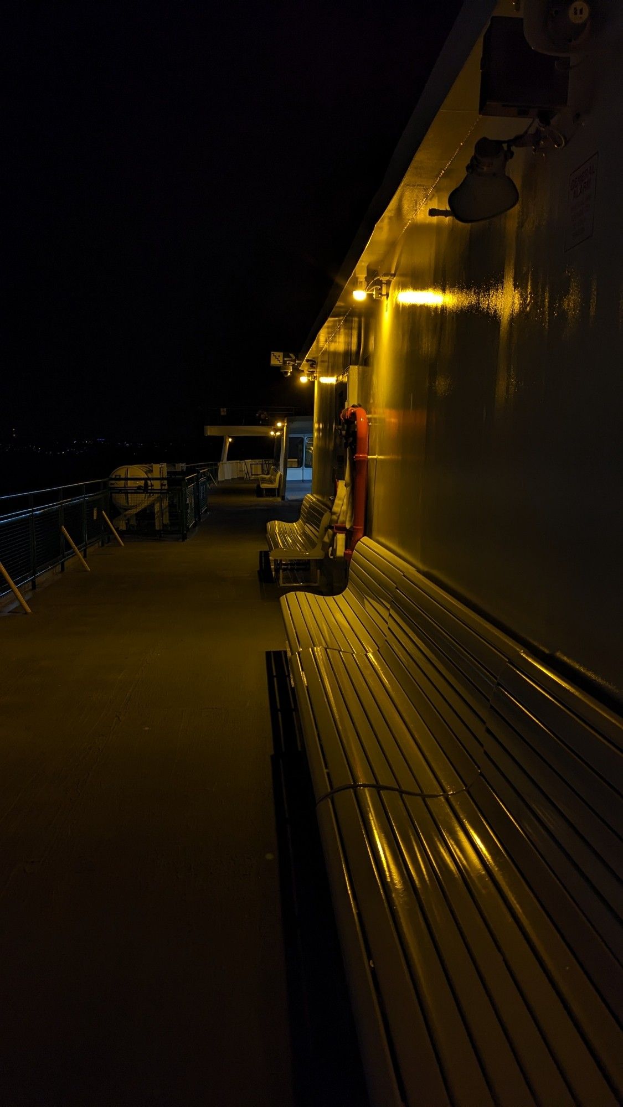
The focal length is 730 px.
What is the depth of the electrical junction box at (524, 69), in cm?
236.5
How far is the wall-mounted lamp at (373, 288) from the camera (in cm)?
593.4
